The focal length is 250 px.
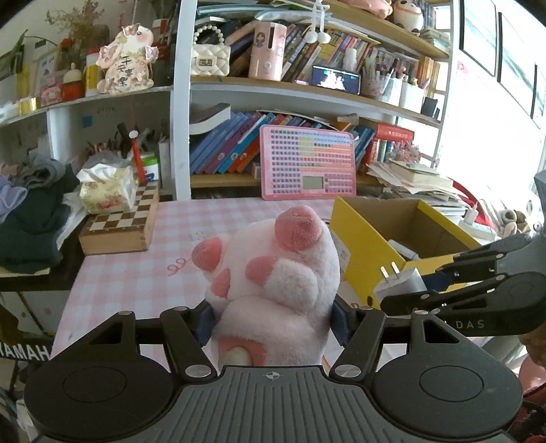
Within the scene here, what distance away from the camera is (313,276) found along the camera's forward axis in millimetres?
109

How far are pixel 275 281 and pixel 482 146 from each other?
2.052 metres

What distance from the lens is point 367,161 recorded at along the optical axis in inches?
34.78

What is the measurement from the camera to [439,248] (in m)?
0.484

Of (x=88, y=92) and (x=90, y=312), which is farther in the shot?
(x=88, y=92)

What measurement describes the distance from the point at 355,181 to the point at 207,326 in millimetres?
792

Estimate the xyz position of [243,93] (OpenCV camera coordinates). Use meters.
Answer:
(-0.108, -0.501, 0.796)

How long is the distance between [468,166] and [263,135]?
1.551 m

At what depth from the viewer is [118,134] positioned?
71.2 centimetres

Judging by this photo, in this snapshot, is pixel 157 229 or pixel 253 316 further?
pixel 157 229

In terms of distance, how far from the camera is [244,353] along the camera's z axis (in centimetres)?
9.8

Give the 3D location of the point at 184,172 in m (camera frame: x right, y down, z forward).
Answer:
(-0.238, -0.168, 0.638)

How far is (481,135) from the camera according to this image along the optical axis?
1265 millimetres

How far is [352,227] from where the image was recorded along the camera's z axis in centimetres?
42.8

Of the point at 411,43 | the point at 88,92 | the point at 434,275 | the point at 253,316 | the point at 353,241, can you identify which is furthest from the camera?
the point at 411,43

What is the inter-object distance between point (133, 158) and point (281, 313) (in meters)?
0.704

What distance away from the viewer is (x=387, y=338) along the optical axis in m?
0.084

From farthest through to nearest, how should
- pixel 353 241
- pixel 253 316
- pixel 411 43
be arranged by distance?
pixel 411 43, pixel 353 241, pixel 253 316

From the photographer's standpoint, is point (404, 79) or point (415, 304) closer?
point (415, 304)

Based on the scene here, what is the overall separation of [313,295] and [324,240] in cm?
2.6

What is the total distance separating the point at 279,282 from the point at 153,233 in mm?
491

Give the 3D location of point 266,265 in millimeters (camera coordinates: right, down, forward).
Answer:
(-3, 13, 108)

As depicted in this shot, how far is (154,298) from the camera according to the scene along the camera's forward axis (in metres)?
0.360
